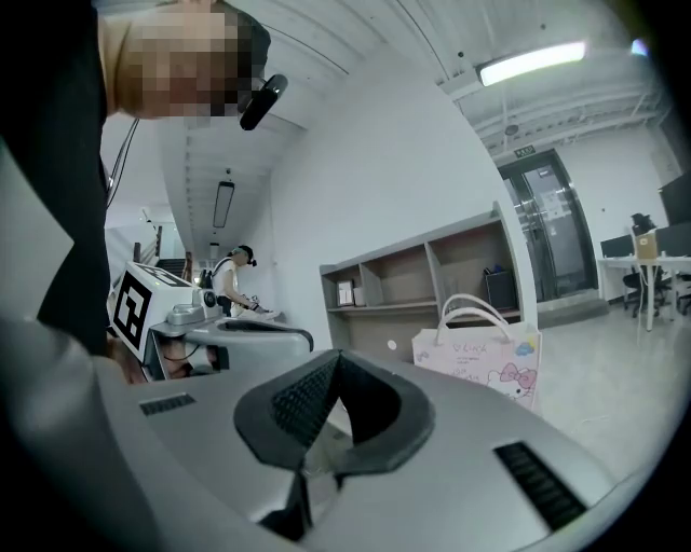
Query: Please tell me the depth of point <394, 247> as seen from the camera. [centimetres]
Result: 68cm.
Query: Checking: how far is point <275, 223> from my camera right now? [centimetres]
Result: 172cm.
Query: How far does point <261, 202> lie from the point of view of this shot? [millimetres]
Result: 2122mm.
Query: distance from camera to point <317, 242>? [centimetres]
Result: 117cm.
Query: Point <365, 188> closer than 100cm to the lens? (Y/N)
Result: Y.
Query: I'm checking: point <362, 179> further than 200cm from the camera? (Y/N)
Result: N.
